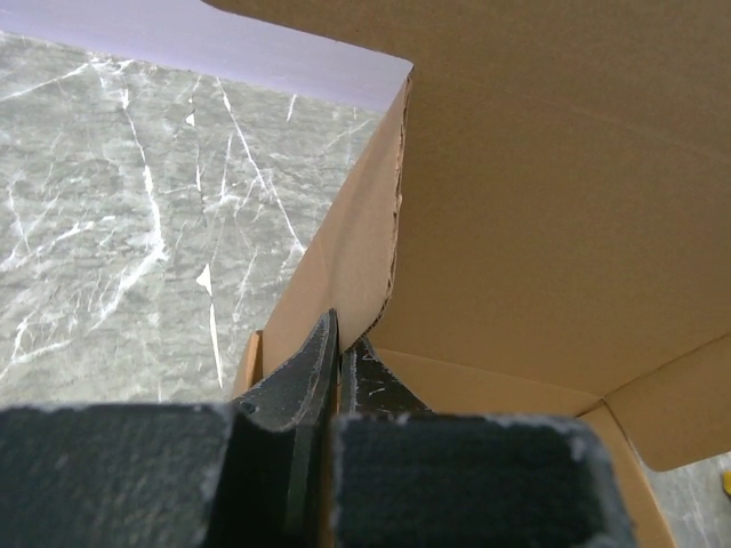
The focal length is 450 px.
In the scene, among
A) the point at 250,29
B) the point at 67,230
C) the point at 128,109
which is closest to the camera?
the point at 67,230

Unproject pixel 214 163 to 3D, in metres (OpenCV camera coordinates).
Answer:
(-0.138, -0.104, 0.410)

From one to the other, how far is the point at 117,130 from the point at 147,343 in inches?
8.45

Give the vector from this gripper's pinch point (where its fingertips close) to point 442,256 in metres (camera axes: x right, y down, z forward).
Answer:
(0.041, -0.027, 0.050)

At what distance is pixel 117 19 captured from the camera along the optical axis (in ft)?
1.460

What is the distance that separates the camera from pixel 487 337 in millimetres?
259

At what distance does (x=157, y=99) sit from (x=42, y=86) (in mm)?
92

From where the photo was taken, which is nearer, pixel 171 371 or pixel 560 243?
pixel 560 243

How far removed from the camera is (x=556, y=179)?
0.537ft

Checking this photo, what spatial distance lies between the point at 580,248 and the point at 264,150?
0.341m

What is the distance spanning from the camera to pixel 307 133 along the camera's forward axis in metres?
0.500

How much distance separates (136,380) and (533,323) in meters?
0.234

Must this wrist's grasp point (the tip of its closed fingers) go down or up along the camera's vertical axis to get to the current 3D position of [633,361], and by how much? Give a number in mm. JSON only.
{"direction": "down", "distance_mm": 36}

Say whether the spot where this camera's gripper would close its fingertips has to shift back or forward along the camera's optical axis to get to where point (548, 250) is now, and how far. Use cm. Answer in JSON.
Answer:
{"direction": "forward", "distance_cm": 4.8}

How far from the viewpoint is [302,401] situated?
82 mm

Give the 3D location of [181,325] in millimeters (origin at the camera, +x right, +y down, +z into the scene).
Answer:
(-123, 33, 299)

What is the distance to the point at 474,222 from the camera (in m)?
0.181

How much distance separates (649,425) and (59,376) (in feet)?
1.209

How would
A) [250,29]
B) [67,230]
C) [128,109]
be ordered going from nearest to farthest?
1. [67,230]
2. [128,109]
3. [250,29]

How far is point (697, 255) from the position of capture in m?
0.198

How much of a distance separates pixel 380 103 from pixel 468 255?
0.467 m

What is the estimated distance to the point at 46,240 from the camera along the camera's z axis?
0.299m

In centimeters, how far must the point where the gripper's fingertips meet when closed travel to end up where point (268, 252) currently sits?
23.5

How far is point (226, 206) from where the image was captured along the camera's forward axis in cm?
38.3

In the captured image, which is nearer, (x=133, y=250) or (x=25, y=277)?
(x=25, y=277)

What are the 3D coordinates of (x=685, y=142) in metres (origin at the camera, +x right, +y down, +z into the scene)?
(0.109, -0.046, 0.150)

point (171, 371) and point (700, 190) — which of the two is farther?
point (171, 371)
